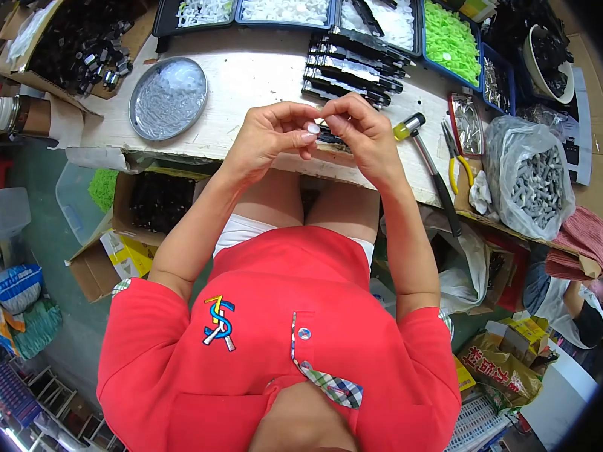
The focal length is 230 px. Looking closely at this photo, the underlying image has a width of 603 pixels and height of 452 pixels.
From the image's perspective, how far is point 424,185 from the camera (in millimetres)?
355

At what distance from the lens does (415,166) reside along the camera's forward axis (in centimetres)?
34.6

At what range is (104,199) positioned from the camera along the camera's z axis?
858 mm

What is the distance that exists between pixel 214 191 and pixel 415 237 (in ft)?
0.805

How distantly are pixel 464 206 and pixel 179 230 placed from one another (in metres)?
0.478

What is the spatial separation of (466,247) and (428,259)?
1.074 ft

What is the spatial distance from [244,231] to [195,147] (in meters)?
0.197

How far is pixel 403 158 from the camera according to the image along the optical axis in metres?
0.342

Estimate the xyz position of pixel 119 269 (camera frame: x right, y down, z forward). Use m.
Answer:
(-0.625, 0.157, 0.614)

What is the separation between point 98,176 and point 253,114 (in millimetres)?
1120

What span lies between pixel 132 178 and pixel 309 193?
61.0 centimetres

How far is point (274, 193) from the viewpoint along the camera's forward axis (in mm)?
477

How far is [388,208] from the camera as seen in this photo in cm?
26.7

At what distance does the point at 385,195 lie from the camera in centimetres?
24.6

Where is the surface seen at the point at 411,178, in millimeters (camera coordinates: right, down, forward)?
(185, -77, 351)

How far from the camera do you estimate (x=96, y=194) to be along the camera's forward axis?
83.4 centimetres

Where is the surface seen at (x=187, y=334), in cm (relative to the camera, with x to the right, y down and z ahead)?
(-9.6, 9.5, 16.7)

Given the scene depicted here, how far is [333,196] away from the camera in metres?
0.515
